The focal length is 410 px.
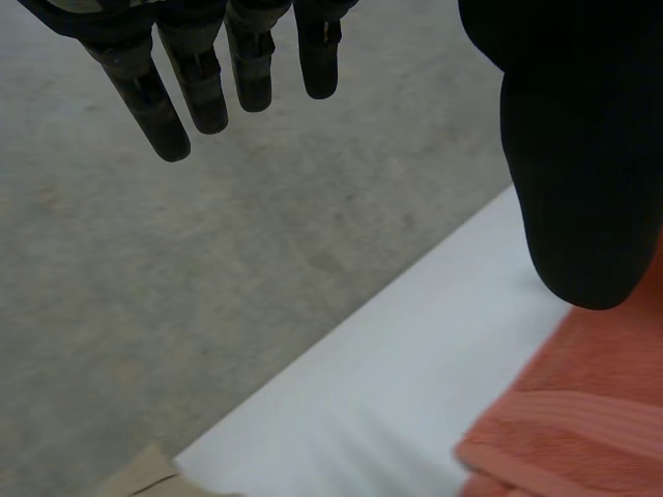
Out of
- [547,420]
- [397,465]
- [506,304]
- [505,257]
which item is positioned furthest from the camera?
[505,257]

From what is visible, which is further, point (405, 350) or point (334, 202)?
point (334, 202)

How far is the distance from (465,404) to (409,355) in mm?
127

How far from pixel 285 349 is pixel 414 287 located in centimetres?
23.4

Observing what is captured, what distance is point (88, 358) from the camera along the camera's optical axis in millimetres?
571

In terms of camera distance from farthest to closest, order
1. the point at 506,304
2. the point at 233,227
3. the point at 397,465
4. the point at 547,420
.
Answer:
1. the point at 233,227
2. the point at 506,304
3. the point at 397,465
4. the point at 547,420

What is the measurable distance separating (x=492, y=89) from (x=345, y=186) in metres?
0.40

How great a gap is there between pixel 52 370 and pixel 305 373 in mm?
349

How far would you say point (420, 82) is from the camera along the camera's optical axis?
0.78 meters

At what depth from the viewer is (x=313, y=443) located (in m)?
0.41

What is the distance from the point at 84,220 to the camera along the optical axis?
0.57 m

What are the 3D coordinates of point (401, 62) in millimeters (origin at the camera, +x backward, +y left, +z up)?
(-763, -130, 358)

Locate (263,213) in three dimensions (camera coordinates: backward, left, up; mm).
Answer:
(-665, 112, 62)

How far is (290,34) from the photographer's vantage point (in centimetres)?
69.0

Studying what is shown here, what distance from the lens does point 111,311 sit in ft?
1.91

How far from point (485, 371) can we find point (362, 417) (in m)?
0.13

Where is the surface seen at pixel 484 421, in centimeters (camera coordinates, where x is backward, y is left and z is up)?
(-30.2, -11.3, -12.7)

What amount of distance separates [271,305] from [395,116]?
1.355ft

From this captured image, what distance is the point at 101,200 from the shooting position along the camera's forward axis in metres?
0.58

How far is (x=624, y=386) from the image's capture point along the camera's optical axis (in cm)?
25.7

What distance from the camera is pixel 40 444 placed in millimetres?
549

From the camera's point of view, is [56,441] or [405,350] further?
[56,441]

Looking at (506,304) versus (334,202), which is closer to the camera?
(506,304)
